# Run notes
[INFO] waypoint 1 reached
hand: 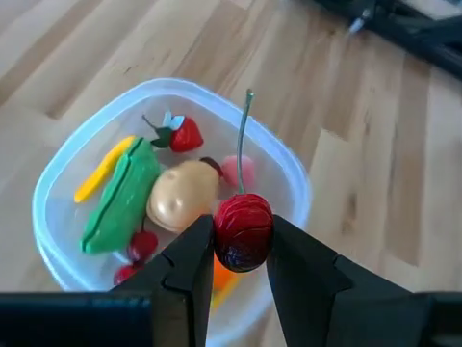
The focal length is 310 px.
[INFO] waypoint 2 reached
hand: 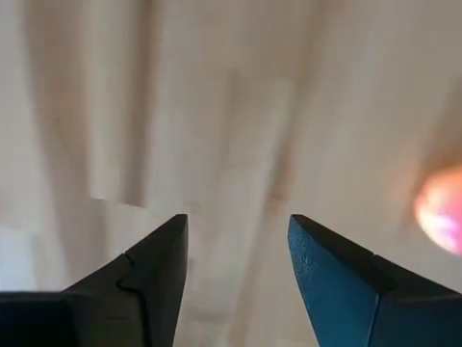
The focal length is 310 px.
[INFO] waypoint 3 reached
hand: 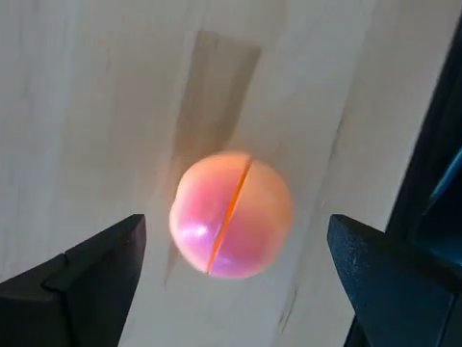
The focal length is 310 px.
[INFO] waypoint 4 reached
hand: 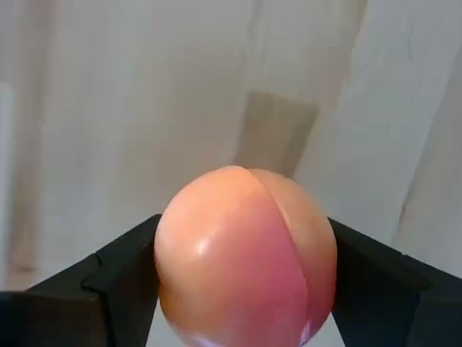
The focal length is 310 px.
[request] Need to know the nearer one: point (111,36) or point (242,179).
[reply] point (242,179)
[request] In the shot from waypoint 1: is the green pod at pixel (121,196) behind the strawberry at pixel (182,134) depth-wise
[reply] no
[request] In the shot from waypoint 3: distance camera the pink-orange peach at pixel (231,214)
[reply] 11.9cm
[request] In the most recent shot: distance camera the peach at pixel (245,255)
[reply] 7.5cm
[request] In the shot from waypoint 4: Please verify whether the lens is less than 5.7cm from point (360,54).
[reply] no
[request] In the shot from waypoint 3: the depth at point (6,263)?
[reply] 13.9cm
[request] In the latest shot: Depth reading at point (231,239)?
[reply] 7.6cm
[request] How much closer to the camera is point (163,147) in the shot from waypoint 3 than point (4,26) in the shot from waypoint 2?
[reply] 6.9cm
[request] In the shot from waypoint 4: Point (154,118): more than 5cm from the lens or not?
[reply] yes
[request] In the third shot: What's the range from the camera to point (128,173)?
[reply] 14.5cm
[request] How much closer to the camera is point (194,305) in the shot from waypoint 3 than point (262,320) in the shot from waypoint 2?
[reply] 16.0cm
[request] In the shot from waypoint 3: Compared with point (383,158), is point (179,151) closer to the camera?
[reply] yes
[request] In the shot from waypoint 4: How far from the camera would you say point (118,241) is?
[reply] 8.1cm
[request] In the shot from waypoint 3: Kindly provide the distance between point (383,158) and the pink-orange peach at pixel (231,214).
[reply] 10.4cm
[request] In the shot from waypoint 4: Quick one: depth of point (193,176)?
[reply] 13.4cm
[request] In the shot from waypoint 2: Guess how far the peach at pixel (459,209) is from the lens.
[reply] 19.3cm
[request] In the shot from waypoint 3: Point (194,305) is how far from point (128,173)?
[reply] 8.1cm
